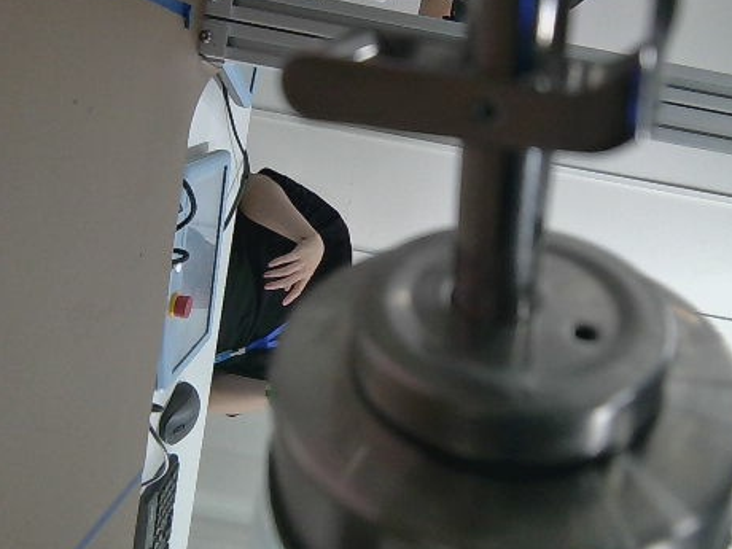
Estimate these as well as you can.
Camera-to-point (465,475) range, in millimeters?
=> 123 mm
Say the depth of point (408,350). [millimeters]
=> 130 mm
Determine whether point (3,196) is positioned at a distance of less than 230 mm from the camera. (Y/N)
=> N
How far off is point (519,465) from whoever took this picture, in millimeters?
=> 120 mm
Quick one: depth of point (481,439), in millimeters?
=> 120 mm
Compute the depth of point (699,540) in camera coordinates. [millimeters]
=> 117 mm
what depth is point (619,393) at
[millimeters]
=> 119 mm
